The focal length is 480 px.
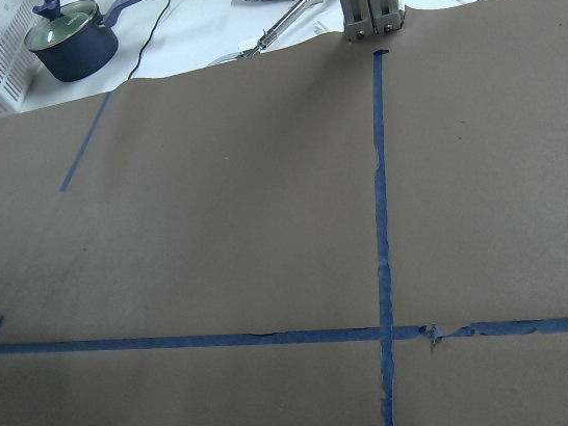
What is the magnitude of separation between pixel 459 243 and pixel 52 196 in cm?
48.9

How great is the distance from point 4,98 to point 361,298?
0.91 meters

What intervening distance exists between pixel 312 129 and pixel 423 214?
0.557 feet

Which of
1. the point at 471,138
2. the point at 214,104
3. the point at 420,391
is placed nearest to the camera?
the point at 420,391

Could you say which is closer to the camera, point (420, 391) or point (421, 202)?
point (420, 391)

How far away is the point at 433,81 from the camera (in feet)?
1.63

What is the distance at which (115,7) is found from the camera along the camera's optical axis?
1.05 meters

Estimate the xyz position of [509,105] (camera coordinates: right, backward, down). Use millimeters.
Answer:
(209, -445, -100)

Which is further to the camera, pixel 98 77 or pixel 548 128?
pixel 98 77

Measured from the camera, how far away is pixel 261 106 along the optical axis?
573mm

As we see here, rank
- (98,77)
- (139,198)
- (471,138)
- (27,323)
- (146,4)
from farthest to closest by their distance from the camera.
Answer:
(146,4), (98,77), (139,198), (27,323), (471,138)

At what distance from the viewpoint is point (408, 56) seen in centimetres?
53.5

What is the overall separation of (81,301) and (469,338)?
36.1cm

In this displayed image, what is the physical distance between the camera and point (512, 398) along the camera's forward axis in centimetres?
29.9

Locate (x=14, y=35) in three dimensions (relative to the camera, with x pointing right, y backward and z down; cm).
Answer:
(-57.1, -102.4, -37.5)

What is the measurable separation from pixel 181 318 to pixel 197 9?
2.631ft

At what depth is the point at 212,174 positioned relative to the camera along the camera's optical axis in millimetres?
529

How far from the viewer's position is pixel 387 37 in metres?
0.57

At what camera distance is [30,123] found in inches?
29.47

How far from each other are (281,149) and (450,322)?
0.846 ft

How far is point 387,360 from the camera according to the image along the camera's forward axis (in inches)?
13.41

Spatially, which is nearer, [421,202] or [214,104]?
[421,202]

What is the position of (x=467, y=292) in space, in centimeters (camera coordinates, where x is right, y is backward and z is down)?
(13.5, -35.1, 5.8)
